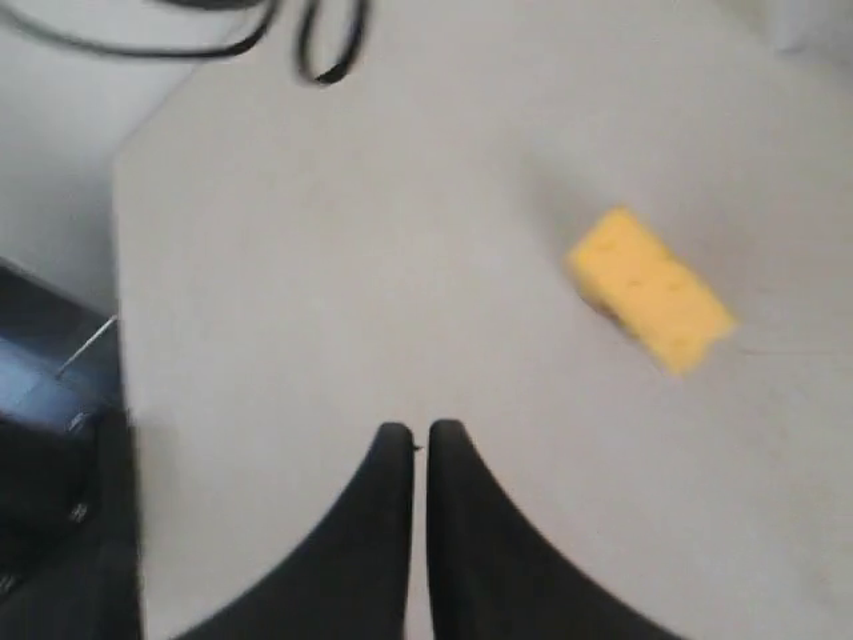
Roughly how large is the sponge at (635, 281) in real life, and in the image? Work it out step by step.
Real span ~ 7.0 cm
Opposite edges: (587, 234), (707, 350)
Apparent span = sqrt((707 - 587)**2 + (350 - 234)**2) = 167 px
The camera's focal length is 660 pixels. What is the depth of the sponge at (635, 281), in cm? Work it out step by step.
Depth = focal length * real span / apparent span = 660 * 7.0 / 167 = 27.7 cm
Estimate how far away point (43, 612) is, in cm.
40.6
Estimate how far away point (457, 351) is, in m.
0.362
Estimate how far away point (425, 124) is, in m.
0.487
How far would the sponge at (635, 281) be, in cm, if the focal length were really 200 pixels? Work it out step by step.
Depth = focal length * real span / apparent span = 200 * 7.0 / 167 = 8.4 cm
